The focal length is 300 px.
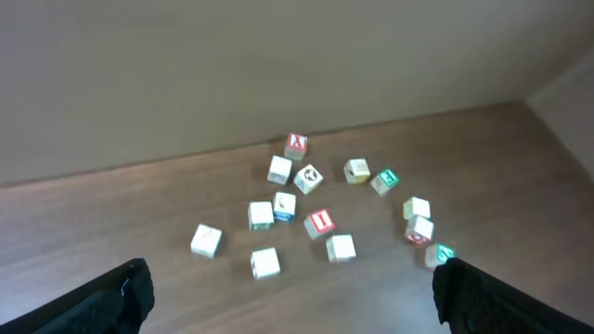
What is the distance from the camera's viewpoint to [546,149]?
0.707 m

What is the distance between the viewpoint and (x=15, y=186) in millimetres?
385

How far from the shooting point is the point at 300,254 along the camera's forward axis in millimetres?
432

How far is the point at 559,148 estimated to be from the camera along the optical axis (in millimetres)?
723

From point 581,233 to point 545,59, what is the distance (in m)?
0.364

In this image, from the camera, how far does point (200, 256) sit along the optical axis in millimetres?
397

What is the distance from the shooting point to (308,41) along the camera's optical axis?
0.358 m

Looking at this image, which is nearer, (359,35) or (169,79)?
(169,79)

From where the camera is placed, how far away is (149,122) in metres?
0.382

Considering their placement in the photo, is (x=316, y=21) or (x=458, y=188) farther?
(x=458, y=188)

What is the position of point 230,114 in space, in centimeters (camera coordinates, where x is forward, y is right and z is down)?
(42.5, -9.5, -7.5)

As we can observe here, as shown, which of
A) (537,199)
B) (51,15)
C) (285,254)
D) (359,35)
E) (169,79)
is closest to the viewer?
(51,15)

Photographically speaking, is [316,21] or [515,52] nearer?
[316,21]

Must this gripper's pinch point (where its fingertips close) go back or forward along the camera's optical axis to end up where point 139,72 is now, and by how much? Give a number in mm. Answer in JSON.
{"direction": "forward", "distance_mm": 218}

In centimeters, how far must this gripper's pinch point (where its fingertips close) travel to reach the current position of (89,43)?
29.1

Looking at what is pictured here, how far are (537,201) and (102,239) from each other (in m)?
0.773

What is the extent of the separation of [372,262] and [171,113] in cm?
35.3

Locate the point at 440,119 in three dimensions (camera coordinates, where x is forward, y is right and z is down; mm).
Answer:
(666, 317, -108)

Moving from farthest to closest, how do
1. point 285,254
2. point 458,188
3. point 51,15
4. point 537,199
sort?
1. point 537,199
2. point 458,188
3. point 285,254
4. point 51,15

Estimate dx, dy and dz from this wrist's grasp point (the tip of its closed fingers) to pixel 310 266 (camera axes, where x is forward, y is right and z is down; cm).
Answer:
(33.0, 1.9, 10.6)

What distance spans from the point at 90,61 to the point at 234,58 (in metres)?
0.139

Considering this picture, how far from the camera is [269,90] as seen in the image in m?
0.411

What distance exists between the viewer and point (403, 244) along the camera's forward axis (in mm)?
482

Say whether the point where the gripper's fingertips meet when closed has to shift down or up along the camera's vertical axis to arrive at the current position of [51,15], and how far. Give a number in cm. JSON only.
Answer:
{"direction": "up", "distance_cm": 15.5}

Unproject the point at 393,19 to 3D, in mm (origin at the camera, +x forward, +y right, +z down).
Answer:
(372, 118, -185)

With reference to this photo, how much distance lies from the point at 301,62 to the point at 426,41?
19.5 centimetres

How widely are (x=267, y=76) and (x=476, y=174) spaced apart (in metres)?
0.474
